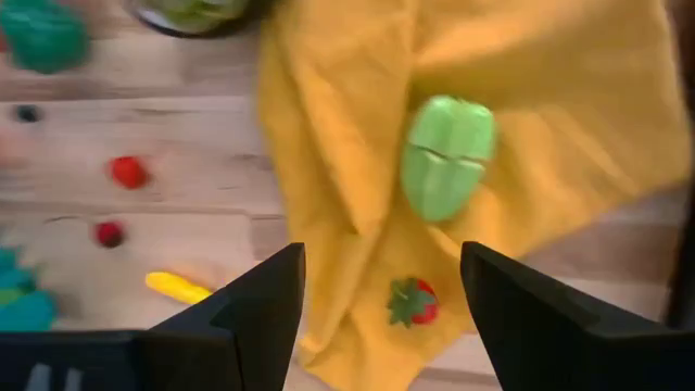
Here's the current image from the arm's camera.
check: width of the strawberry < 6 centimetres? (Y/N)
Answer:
Y
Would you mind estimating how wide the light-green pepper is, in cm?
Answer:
5.1 centimetres
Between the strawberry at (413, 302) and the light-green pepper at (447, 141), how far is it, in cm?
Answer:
11.6 centimetres
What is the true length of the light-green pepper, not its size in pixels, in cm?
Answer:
8.1 centimetres
